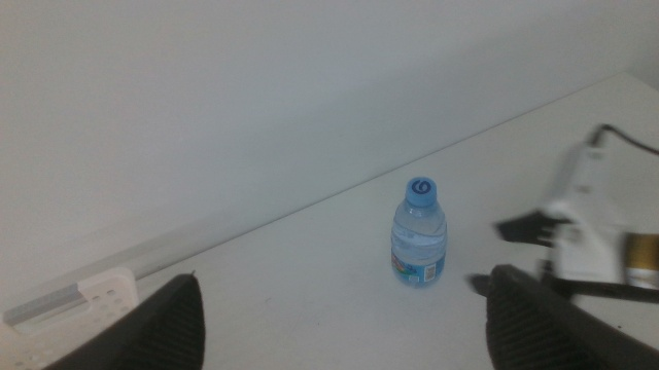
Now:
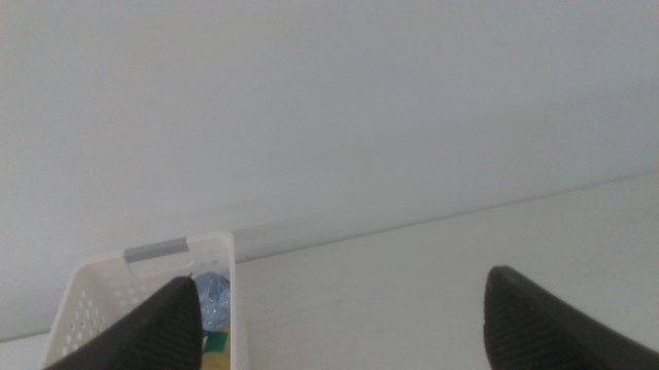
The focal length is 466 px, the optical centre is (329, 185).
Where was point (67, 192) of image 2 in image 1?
out of view
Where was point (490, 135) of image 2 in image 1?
[394, 98]
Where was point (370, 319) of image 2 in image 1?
[300, 315]
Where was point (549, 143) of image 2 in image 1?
[451, 96]
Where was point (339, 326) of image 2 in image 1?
[269, 330]
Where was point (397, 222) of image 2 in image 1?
[313, 199]
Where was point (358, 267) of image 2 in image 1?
[280, 259]
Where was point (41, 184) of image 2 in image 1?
out of view
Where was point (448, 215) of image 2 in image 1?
[362, 181]
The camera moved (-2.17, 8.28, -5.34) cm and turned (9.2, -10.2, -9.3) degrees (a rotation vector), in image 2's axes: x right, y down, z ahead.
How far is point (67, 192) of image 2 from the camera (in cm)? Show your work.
Same point in image 1: out of view, so can't triangulate
Depth ≈ 59.7 cm
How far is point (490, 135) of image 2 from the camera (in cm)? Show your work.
Same point in image 1: (394, 98)
Lens distortion: small
Without the rotation = (394, 98) rotated by (-9.2, 10.2, 9.3) degrees = (487, 190)
Shift in y = 190 − 135 = 55 px
Pixels from centre = 190 − 185 = 5 px
Depth = (focal length × move down − pixels from centre × move ahead) ÷ shift = (466 × 8.28 − 5 × (-5.34)) ÷ 55 = (3858.48 − (-26.7)) ÷ 55 = 3885.18 ÷ 55 = 70.6 cm
